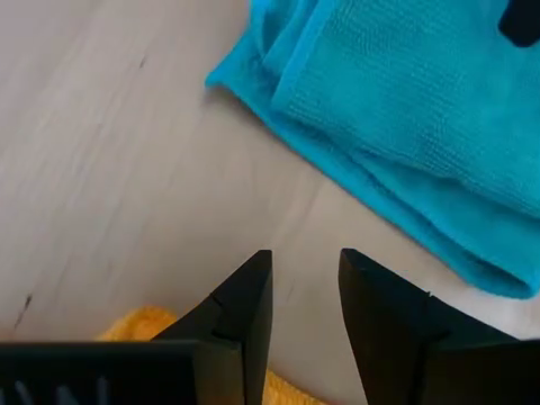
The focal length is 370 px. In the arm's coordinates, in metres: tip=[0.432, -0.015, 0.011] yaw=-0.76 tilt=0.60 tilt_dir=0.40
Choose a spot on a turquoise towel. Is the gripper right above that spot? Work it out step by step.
Turquoise towel: pixel (460, 125)
Spot straight below the gripper: (290, 270)
Gap right in the picture: about 0.052 m
Gap up in the picture: about 0.047 m
Picture right, in the arm's axes = (cos(yaw), sin(yaw)) = (cos(-0.76), sin(-0.76)) = (0.725, -0.689)
Picture up, in the arm's axes = (-sin(yaw), cos(yaw)) = (0.689, 0.725)
Move = gap right * picture right + gap up * picture up = 0.052 * (0.725, -0.689) + 0.047 * (0.689, 0.725) = (0.070, -0.002) m
Target = tip + move = (0.432, -0.015) + (0.070, -0.002) = (0.502, -0.017) m
Length of the move = sqrt(0.070^2 + (-0.002)^2) = 0.070 m
Lined up (within 0.02 m)? 0.070 >= 0.02, so no
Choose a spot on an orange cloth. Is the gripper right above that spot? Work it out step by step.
Orange cloth: pixel (150, 320)
Spot straight below the gripper: (290, 270)
Gap right in the picture: about -0.044 m
Gap up in the picture: about -0.015 m
Picture right, in the arm's axes = (cos(yaw), sin(yaw)) = (cos(-0.76), sin(-0.76)) = (0.725, -0.689)
Picture up, in the arm's axes = (-sin(yaw), cos(yaw)) = (0.689, 0.725)
Move = gap right * picture right + gap up * picture up = -0.044 * (0.725, -0.689) + (-0.015) * (0.689, 0.725) = (-0.042, 0.019) m
Target = tip + move = (0.432, -0.015) + (-0.042, 0.019) = (0.390, 0.004) m
Length of the move = sqrt((-0.042)^2 + 0.019^2) = 0.046 m
Lined up (within 0.02 m)? 0.046 >= 0.02, so no
